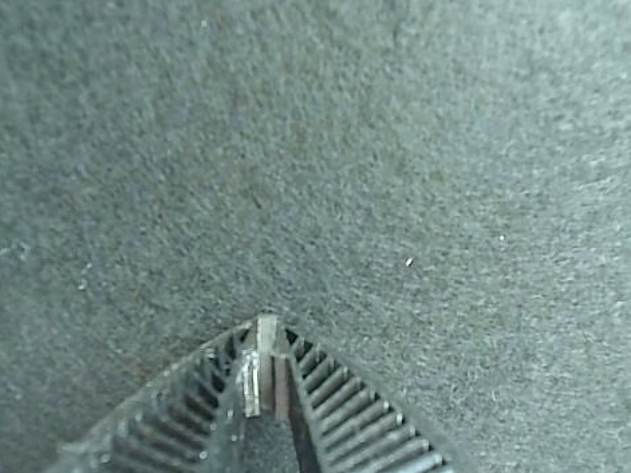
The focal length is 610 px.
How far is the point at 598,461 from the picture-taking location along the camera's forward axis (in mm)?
136

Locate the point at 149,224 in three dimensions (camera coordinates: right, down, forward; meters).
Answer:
(-0.031, -0.002, 0.116)

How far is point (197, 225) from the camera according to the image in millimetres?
116

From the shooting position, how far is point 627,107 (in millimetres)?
120

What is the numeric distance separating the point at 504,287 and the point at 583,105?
39mm

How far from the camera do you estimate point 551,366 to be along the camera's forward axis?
0.426 feet

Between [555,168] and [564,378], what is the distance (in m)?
0.046

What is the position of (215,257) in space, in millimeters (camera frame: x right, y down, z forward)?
(-19, 4, 118)

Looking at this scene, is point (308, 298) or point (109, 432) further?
point (308, 298)

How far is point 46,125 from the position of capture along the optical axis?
0.362 ft

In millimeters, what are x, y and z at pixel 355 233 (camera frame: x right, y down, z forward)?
(8, -1, 120)

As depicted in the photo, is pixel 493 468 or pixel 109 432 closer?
pixel 109 432

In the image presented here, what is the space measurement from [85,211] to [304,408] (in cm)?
5.5

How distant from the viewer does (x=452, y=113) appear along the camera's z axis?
0.116 meters

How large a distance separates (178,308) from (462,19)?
7.7cm

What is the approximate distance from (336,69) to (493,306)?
5.7 centimetres

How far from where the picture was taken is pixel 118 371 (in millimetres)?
121

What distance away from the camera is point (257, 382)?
0.115 metres

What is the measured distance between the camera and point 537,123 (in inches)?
4.66

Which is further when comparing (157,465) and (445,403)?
(445,403)

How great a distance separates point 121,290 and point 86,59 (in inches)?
1.68
